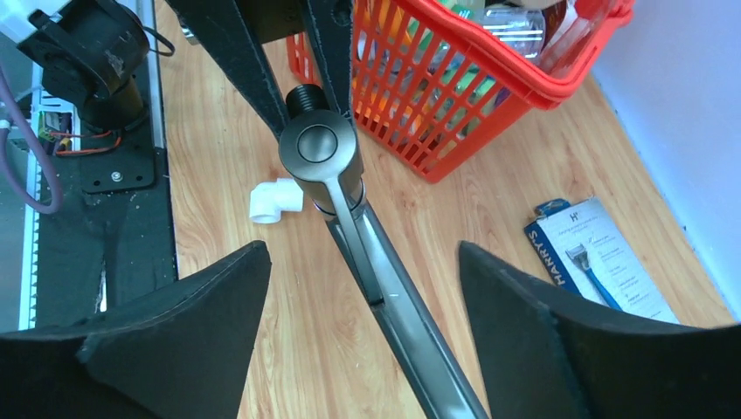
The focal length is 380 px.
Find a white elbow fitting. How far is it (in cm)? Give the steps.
Position in the image: (276, 196)
Opposite edges: (250, 200), (302, 200)
Apparent span = 302 - 250 = 52 px
True span: about 5.6 cm
Distance = focal length * true span / apparent span = 380 * 5.6 / 52 = 40.9 cm
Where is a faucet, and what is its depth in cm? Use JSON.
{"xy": [317, 146], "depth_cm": 14.1}
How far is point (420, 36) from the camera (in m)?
0.315
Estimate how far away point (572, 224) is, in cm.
48.6
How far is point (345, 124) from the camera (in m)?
0.142
